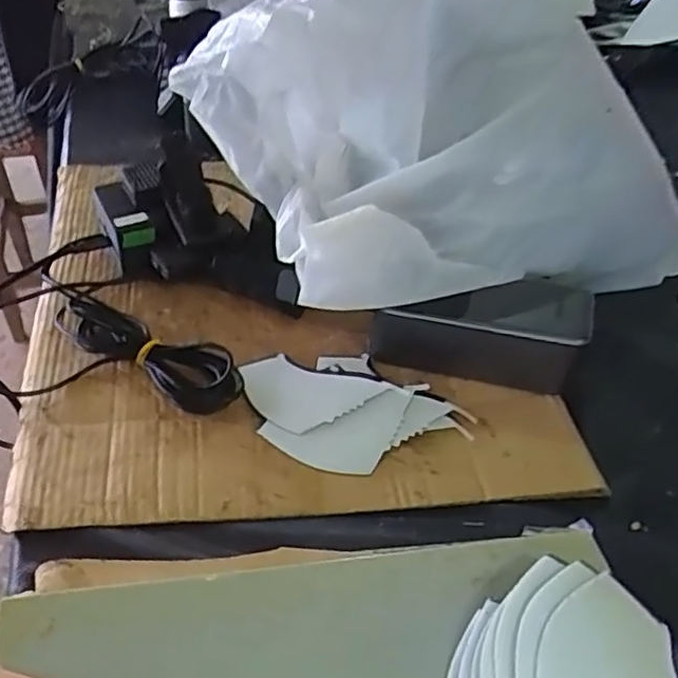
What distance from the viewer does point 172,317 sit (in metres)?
0.495

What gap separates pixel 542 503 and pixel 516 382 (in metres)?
0.094

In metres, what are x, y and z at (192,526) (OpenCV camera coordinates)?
(-0.086, 0.110, 0.360)

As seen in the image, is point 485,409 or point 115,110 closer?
point 485,409

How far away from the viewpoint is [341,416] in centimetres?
42.0

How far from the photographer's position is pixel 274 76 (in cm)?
48.3

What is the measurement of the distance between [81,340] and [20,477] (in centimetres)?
11.7

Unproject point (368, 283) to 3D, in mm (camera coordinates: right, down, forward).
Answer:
(14, -31, 431)

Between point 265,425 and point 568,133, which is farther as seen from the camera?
point 568,133

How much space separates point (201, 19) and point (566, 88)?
43.7cm

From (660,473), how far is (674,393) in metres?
0.071

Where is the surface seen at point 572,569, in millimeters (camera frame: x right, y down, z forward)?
(102, 105, 299)

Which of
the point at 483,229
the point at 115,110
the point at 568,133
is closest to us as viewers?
the point at 483,229

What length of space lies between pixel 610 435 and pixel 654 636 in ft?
0.571

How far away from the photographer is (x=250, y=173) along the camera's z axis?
46.8 centimetres

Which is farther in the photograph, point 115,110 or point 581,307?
point 115,110

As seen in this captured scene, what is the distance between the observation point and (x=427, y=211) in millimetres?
465

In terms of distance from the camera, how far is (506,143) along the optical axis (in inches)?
19.04

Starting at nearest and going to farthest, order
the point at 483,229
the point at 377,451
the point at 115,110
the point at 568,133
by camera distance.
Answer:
the point at 377,451
the point at 483,229
the point at 568,133
the point at 115,110

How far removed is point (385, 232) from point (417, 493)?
0.161m

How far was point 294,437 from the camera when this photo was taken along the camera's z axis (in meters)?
0.410

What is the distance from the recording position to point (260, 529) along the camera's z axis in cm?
36.6

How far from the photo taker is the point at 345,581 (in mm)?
298
